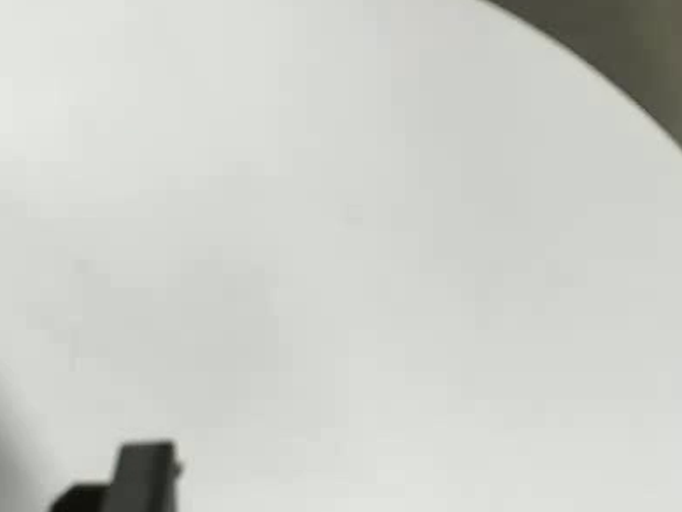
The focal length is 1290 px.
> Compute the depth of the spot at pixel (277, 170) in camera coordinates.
0.679 m.
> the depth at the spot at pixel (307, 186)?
0.684 m.
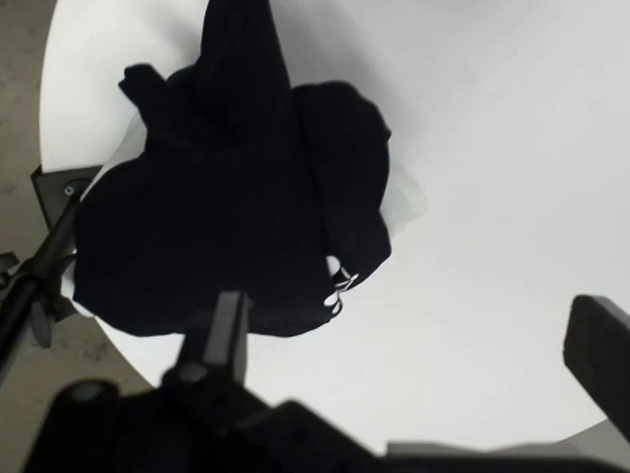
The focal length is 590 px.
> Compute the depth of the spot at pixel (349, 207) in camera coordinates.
0.370 m.
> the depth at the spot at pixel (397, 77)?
0.618 m.
